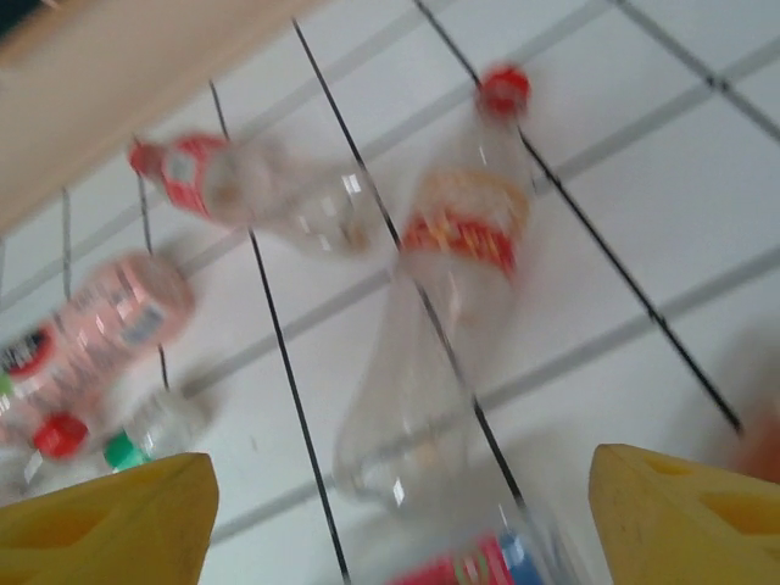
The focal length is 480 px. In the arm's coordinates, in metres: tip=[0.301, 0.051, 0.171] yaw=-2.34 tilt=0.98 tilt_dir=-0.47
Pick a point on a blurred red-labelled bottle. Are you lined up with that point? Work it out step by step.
Blurred red-labelled bottle: pixel (457, 232)
Where the gripper would land if it went straight down: (538, 506)
Error right in the image ~ -0.010 m
Error up in the image ~ 0.115 m
Image right, in the arm's axes = (cos(yaw), sin(yaw)) = (cos(-2.34), sin(-2.34)) = (-0.696, -0.718)
Image up, in the arm's axes = (-sin(yaw), cos(yaw)) = (0.718, -0.696)
Move = error right * image right + error up * image up = -0.010 * (-0.696, -0.718) + 0.115 * (0.718, -0.696) = (0.090, -0.073) m
Goal = tip + move = (0.301, 0.051) + (0.090, -0.073) = (0.391, -0.022) m
Length of the move = sqrt(0.090**2 + (-0.073)**2) = 0.116 m
Lined up (within 0.02 m)? 0.116 >= 0.02, so no
